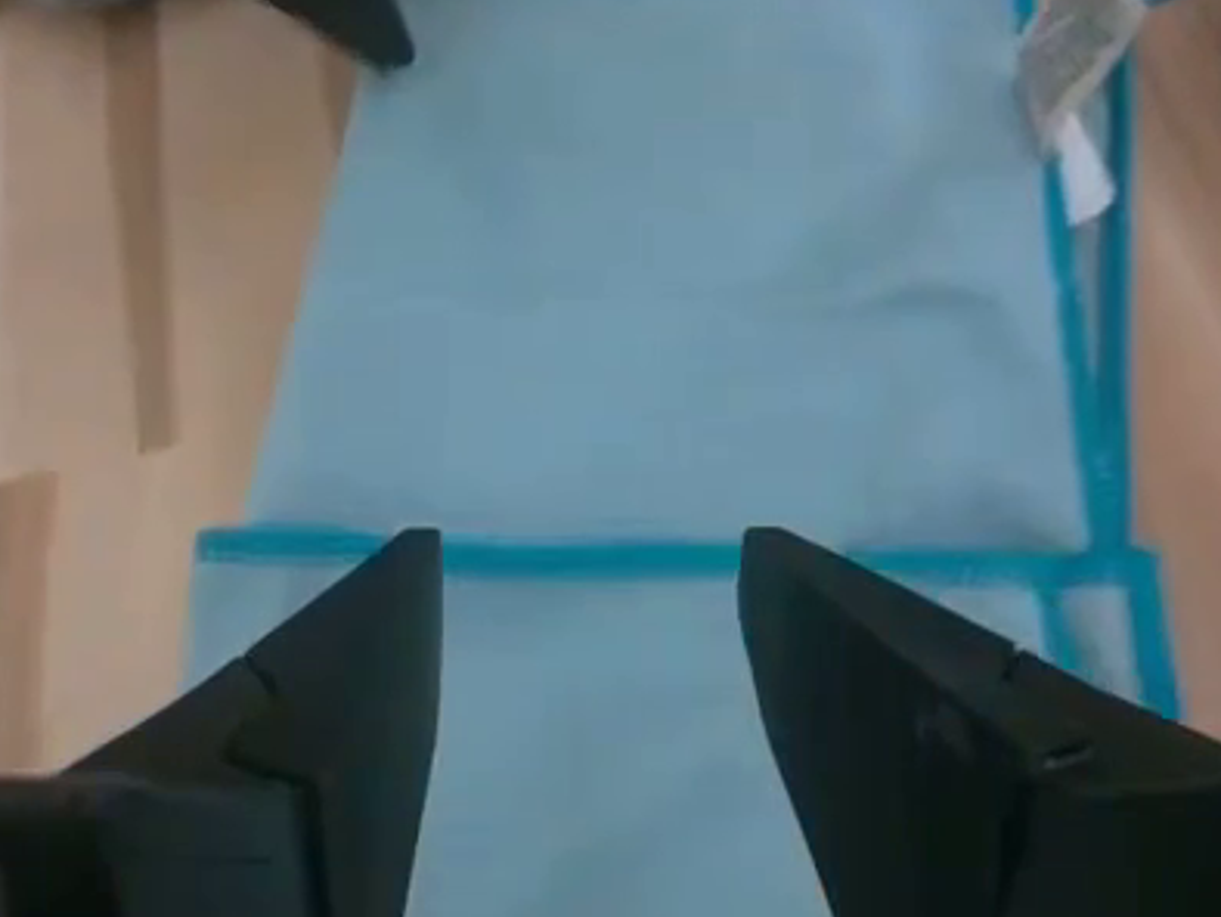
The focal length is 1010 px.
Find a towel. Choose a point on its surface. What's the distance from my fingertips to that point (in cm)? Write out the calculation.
Where the fingertips would meet: pixel (593, 559), depth ≈ 10.9 cm
Towel: pixel (680, 261), depth ≈ 22.5 cm
Ahead = object depth − fingertip depth = 22.5 − 10.9 = 11.6 cm
Right of the fingertips ≈ 3.1 cm
Down from the fingertips ≈ -4.7 cm
Straight-line distance = √(ahead² + right² + down²) = √(11.6² + 3.1² + (-4.7)²) = 12.9 cm
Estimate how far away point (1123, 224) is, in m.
0.215
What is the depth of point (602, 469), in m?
0.208
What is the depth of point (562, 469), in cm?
20.9
